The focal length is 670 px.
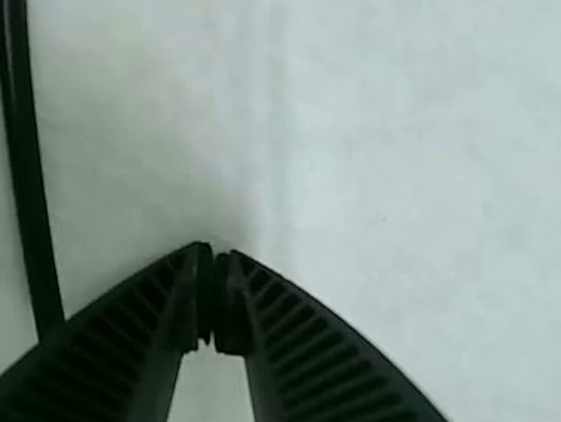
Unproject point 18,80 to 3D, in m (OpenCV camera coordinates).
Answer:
(-0.042, -0.021, 0.105)

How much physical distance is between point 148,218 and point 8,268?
0.027 m

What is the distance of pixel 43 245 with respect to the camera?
4.57 inches

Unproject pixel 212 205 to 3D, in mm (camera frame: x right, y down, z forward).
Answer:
(-12, -1, 119)

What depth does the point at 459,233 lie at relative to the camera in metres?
0.127

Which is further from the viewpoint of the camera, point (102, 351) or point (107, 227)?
point (107, 227)

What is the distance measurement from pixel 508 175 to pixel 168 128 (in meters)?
0.062

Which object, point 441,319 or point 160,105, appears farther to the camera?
point 441,319

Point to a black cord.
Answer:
(14,52)

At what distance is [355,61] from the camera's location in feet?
0.368

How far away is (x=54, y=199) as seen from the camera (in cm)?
11.5

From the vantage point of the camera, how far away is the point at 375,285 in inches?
5.09

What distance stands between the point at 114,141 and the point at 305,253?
4.0 cm

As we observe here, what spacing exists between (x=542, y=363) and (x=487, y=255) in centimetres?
2.9

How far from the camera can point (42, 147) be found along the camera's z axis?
111 millimetres

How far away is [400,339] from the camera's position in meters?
0.135

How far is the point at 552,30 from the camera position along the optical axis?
115 mm
